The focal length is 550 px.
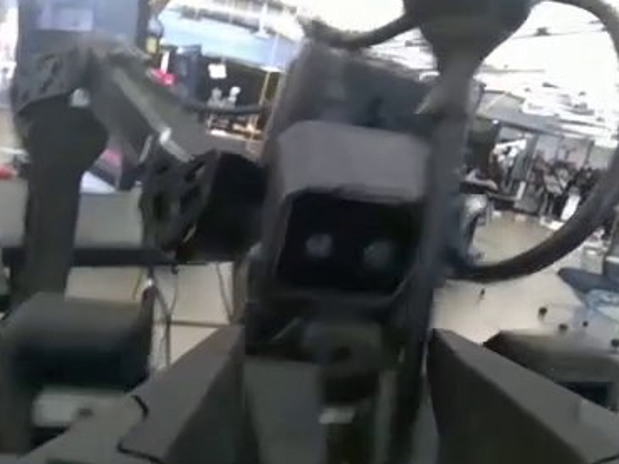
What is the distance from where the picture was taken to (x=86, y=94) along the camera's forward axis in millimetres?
441

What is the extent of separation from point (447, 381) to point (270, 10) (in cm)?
491.7

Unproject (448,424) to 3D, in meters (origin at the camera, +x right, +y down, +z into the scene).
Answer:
(0.024, 0.034, 0.095)

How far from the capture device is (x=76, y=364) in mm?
149

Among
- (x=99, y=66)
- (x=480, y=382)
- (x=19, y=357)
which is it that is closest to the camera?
(x=480, y=382)

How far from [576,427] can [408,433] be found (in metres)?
0.064

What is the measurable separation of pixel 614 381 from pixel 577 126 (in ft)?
17.771

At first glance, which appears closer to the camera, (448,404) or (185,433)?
(185,433)

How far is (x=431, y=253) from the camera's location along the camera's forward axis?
140mm

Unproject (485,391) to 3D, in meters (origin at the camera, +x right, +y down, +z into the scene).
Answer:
(0.026, 0.024, 0.081)

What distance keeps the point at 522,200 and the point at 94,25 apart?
4833mm

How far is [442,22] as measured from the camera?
0.485 feet

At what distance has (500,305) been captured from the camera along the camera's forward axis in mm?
4149

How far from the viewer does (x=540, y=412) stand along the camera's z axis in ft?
0.231

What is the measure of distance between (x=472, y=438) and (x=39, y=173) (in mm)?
476

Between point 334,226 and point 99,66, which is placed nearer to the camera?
point 334,226

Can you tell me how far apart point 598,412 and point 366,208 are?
0.091m

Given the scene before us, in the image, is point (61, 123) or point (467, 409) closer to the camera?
point (467, 409)

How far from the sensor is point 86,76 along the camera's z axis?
0.428 m

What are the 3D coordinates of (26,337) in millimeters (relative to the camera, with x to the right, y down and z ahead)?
(-78, 29, 145)

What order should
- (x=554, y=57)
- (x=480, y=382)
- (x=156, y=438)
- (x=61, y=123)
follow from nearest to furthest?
(x=156, y=438) → (x=480, y=382) → (x=61, y=123) → (x=554, y=57)

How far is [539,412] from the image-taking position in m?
0.070

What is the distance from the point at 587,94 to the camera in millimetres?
4906
